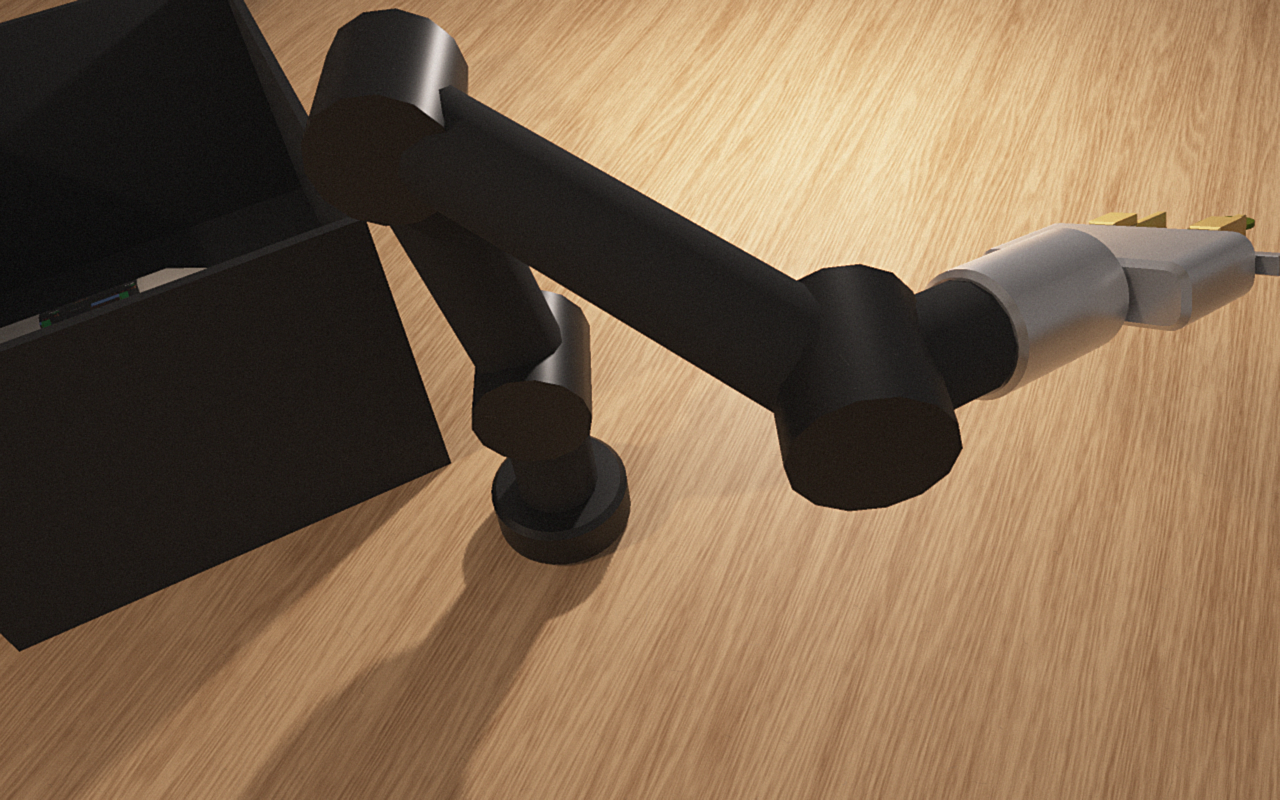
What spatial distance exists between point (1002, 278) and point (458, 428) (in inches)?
17.48

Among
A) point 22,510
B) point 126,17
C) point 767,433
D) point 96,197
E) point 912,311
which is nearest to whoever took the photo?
point 912,311

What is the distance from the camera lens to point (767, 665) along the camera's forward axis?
2.065ft

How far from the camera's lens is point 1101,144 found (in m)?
0.941

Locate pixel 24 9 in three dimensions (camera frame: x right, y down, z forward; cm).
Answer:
(-77.0, -48.9, 132.5)

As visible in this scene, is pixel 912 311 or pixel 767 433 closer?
pixel 912 311

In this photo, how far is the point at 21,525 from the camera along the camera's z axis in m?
0.622

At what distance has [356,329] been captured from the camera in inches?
25.32

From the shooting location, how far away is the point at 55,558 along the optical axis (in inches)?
25.54

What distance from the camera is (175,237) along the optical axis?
38.07 inches

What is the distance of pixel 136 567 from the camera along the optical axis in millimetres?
684

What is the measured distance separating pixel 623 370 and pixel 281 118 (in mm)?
343

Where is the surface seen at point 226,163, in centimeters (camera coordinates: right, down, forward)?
(-37.2, -21.3, 95.3)

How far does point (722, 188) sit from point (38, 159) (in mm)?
576

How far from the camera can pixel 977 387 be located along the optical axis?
44.0 centimetres

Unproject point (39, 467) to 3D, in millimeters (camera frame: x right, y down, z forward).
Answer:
(-342, 38, 602)

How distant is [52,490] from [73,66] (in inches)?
15.99

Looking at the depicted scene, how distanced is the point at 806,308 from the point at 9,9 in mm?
1330

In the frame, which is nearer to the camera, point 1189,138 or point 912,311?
point 912,311

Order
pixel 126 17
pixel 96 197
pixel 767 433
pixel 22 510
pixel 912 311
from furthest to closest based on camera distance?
pixel 96 197 > pixel 126 17 > pixel 767 433 > pixel 22 510 > pixel 912 311

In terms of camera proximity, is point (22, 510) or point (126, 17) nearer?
point (22, 510)

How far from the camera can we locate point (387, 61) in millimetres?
459

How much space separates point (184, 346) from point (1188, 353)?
2.213ft
